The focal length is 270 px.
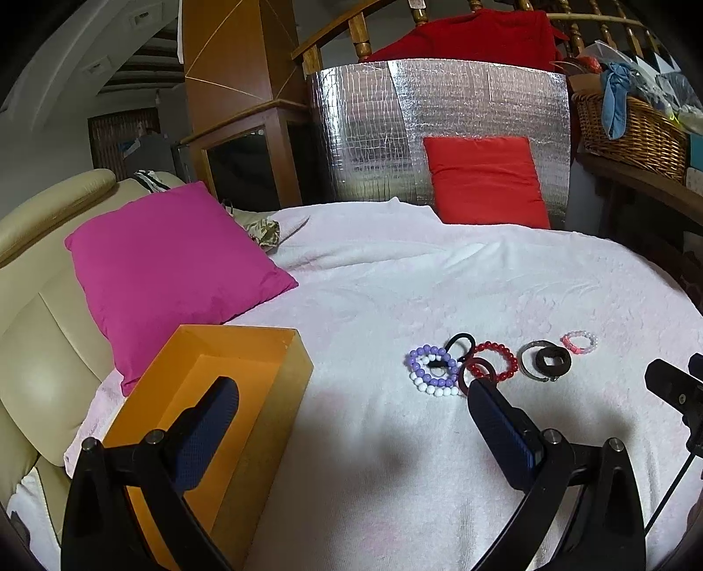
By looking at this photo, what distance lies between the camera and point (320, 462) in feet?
0.701

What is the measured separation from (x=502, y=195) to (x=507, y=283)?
1.565 ft

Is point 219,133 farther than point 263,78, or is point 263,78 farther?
point 219,133

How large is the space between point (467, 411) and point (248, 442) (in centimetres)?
20.4

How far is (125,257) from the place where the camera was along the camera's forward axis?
340mm

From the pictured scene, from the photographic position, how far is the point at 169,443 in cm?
6.0

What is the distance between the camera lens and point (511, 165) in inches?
27.83

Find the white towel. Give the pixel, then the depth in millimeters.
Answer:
(439, 286), 431 millimeters

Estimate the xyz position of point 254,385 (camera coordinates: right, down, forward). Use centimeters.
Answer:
(-11.6, 10.0, 29.7)

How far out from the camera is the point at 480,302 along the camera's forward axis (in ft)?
1.219

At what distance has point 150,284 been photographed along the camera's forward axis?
351 millimetres

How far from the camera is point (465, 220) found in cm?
72.6

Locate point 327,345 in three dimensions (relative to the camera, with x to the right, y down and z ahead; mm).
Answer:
(-31, 57, 350)

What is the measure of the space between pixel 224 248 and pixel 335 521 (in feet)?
1.511

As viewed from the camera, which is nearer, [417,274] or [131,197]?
[417,274]

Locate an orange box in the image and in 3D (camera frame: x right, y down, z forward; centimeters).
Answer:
(246, 374), at (-13.1, 9.1, 31.5)

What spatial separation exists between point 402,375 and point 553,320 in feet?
0.779

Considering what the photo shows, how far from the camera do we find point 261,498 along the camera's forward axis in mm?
179

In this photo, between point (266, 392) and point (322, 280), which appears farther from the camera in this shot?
point (322, 280)
